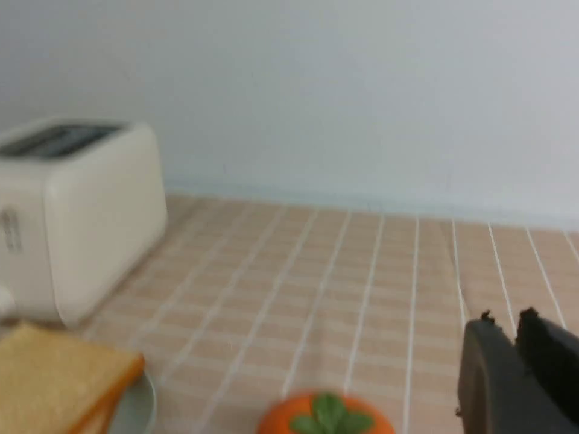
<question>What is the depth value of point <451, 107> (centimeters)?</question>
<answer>Approximately 74.4 centimeters.</answer>
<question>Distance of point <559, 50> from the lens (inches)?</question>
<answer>Approximately 27.2 inches.</answer>
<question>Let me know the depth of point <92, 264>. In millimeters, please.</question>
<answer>Approximately 502 millimeters.</answer>
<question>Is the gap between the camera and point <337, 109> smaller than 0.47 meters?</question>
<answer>No.</answer>
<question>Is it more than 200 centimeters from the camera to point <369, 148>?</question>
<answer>No.</answer>
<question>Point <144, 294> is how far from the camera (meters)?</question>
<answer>Approximately 0.575 meters.</answer>
